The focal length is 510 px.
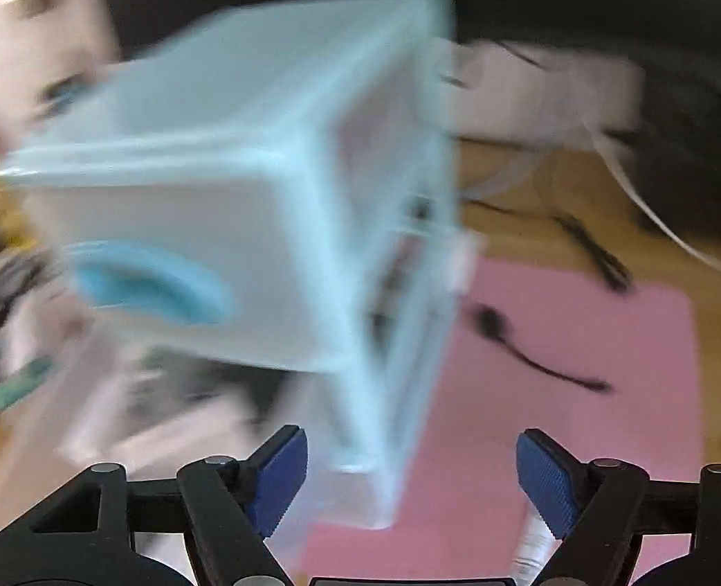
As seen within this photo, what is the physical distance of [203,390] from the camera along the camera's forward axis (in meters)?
0.26

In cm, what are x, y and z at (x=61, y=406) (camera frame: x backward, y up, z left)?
(-24.3, -5.9, 16.3)

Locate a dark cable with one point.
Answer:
[492,323]

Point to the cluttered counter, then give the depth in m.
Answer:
(564,182), 0.582 m

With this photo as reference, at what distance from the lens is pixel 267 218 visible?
158 millimetres

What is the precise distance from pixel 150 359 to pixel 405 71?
0.21 m

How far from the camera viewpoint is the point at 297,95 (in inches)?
6.37

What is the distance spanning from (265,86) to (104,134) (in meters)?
0.06

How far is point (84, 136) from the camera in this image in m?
0.18

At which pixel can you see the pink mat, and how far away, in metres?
(571, 390), 0.381 metres

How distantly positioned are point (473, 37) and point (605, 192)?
1.021 feet

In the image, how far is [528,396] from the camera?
1.264 feet

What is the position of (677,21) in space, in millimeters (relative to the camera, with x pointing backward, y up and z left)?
(-267, 187, -207)

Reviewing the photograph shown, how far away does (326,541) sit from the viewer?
1.081 ft

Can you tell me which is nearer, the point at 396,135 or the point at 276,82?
the point at 276,82

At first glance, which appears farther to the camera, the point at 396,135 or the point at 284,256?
the point at 396,135

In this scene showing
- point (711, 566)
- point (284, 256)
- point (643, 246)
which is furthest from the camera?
point (643, 246)

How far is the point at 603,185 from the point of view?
567mm

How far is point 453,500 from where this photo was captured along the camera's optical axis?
33.5cm

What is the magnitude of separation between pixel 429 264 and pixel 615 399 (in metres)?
0.18
